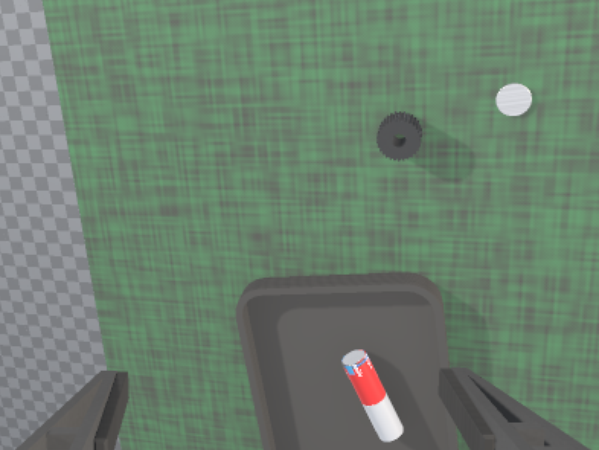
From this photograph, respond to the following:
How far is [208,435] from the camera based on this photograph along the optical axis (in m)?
0.567

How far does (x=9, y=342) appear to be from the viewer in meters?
1.402

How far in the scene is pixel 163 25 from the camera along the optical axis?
1.424 ft

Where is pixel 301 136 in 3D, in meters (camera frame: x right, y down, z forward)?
(0.001, -0.056, 0.449)

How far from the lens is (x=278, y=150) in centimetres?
45.5

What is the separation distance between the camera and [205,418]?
561 mm

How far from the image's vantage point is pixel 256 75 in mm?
437

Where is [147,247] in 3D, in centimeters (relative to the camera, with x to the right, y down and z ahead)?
(-11.0, 1.7, 50.6)

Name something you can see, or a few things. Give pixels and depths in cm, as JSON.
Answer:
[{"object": "coin", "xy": [514, 99], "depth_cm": 41.4}, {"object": "battery", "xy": [372, 395], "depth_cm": 49.5}, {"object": "tray", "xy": [326, 411], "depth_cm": 53.0}, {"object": "gear", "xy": [397, 144], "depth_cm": 42.6}]

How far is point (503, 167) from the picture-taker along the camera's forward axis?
433mm

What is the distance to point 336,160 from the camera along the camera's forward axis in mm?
451
